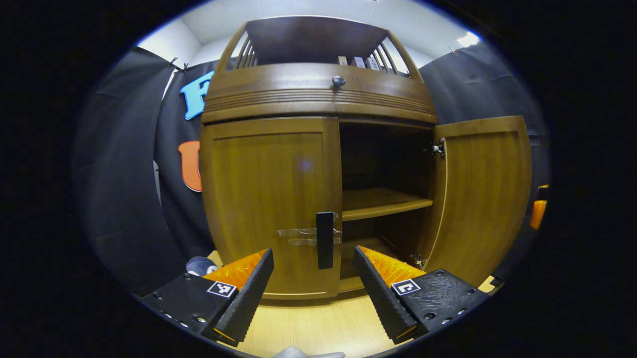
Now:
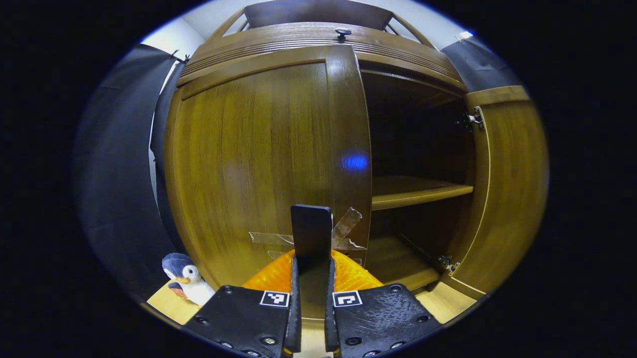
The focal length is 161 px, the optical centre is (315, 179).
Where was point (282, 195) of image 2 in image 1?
[294, 212]
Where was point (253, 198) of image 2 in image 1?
[275, 214]
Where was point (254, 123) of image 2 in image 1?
[274, 167]
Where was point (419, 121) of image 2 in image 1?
[395, 144]
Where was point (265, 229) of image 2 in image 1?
[283, 233]
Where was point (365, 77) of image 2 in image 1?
[349, 123]
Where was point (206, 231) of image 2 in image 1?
[238, 237]
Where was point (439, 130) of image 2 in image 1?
[410, 154]
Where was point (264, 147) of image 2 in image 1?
[282, 183]
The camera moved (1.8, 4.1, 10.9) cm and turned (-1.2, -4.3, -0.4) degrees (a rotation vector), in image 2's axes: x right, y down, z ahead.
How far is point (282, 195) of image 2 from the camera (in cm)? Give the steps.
Same point in image 1: (294, 212)
Lens distortion: small
Without the rotation = (294, 212) rotated by (1.2, 4.3, 0.4) degrees = (306, 208)
Parallax in x = 306 - 282 = 24 px
Pixels from centre = 306 - 315 = -9 px
Depth = (focal length * move right - pixels from centre * move ahead) / parallax = (161 * 1.8 - (-9) * 10.9) / 24 = (289.8 - (-98.1)) / 24 = 387.9 / 24 = 16.2 cm
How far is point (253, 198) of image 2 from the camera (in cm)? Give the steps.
Same point in image 1: (275, 214)
Lens distortion: too large to triangulate
Depth by eye: about 16.4 cm
